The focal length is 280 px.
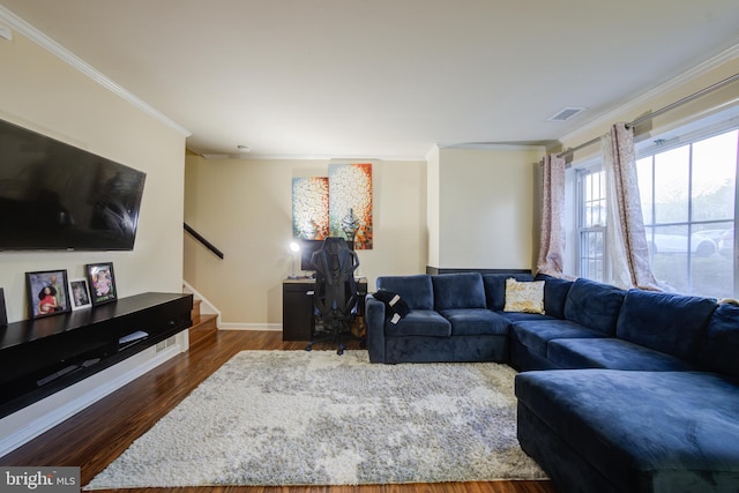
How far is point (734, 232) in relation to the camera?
6.51 feet

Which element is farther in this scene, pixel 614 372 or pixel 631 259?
pixel 631 259

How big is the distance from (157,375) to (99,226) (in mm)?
1448

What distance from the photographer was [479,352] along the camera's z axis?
292cm

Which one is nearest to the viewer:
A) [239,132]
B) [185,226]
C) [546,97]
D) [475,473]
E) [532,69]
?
[475,473]

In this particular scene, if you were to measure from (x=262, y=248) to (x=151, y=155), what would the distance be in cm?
178

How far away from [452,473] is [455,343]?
149 centimetres

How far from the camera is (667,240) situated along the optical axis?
2.48 metres

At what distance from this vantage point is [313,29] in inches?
68.1

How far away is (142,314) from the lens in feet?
7.00

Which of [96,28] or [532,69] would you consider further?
[532,69]

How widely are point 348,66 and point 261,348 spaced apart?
3.08 meters

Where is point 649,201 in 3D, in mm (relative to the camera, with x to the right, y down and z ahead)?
(2589, -416, 2625)

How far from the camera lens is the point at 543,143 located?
12.3 ft

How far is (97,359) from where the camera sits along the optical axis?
5.79 feet

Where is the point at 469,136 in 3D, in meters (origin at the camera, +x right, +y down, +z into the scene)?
(1.23, -1.35, 3.50)

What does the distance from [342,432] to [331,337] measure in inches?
62.8

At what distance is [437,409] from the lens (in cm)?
209

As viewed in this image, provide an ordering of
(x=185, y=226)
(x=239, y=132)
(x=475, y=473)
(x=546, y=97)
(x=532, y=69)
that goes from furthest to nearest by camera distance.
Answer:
1. (x=185, y=226)
2. (x=239, y=132)
3. (x=546, y=97)
4. (x=532, y=69)
5. (x=475, y=473)

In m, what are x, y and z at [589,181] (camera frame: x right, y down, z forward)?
(2.64, -0.78, 3.41)

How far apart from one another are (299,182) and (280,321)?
208cm

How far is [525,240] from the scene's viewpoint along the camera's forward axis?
3.83 meters

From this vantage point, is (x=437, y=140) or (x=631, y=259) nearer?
(x=631, y=259)
